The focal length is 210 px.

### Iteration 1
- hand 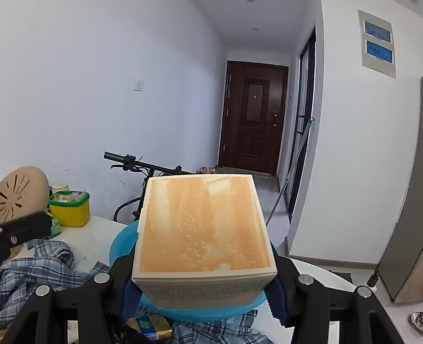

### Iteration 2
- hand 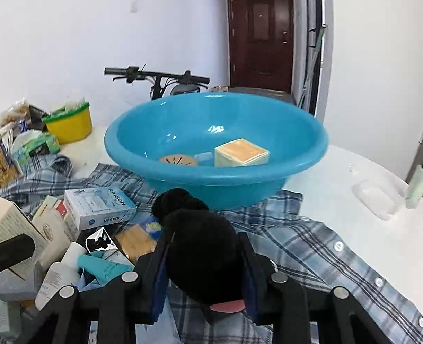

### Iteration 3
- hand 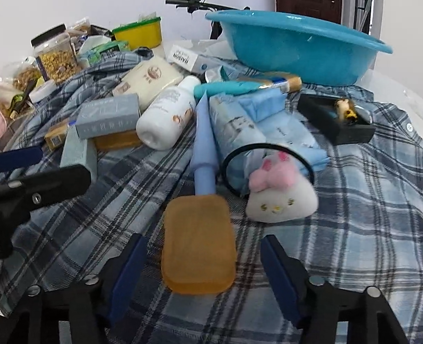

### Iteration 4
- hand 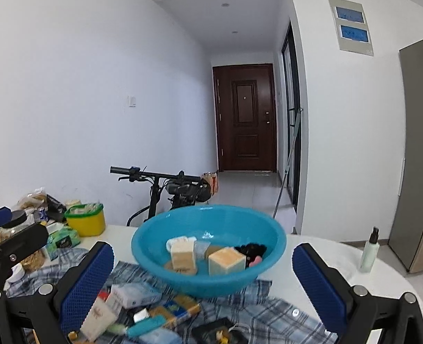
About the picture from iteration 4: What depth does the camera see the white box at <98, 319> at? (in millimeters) 254 mm.
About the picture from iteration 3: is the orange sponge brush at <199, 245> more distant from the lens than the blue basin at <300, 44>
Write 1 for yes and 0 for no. 0
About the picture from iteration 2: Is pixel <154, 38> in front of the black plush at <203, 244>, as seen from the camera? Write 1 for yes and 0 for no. 0
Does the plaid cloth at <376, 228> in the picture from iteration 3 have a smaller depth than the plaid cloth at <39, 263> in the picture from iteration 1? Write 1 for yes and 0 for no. 1
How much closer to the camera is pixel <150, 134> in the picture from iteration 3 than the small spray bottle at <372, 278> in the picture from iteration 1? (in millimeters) 133 mm.
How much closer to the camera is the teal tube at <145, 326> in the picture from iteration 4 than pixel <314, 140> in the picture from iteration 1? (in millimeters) 1155 mm.
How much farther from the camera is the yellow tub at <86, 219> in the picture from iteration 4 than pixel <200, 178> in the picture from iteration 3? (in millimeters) 441 mm.
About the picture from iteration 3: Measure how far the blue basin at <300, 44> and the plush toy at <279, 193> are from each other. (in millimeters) 207 mm.
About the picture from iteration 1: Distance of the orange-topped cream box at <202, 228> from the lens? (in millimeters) 89 mm.
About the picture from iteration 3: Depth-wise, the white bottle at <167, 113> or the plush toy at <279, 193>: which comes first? The plush toy.
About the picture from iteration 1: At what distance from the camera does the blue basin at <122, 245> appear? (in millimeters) 381 mm.
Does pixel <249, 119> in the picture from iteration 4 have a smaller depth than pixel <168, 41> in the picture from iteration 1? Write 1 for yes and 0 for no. 0
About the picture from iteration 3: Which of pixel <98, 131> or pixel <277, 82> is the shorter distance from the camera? Pixel <98, 131>.
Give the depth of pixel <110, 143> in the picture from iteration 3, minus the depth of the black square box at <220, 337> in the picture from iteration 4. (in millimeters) -54 mm.
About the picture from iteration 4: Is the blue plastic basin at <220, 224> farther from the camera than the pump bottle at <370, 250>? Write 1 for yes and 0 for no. 1
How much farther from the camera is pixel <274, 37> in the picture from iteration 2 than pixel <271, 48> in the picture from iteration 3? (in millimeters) 2895 mm.
